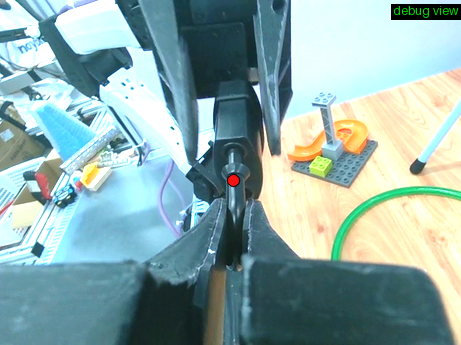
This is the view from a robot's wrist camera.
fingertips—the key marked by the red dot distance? About 1.6 centimetres.
